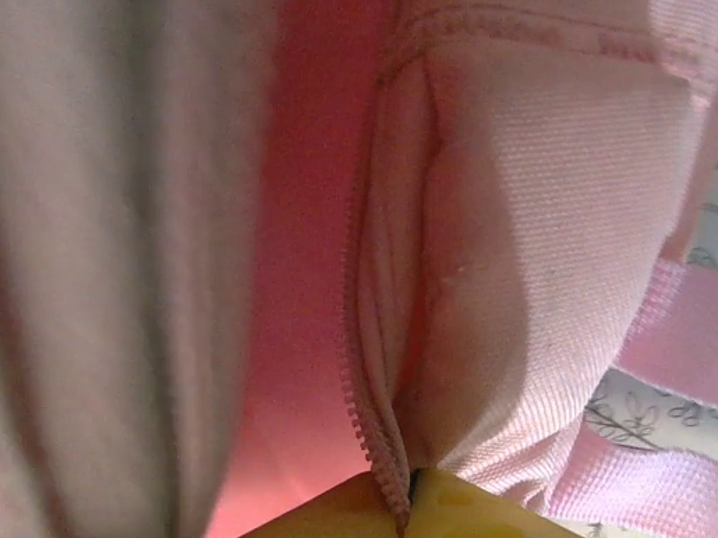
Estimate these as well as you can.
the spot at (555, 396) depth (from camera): 109 mm.
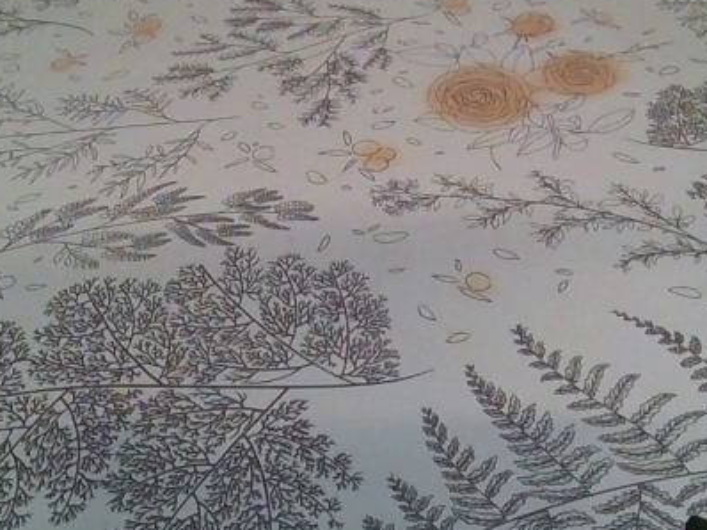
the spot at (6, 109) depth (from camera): 282 mm.
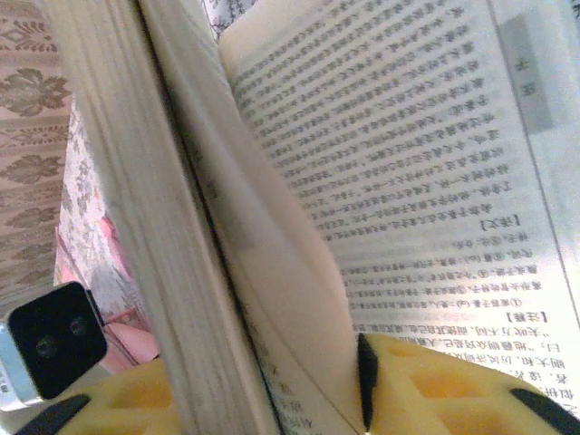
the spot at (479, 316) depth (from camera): 120 mm.
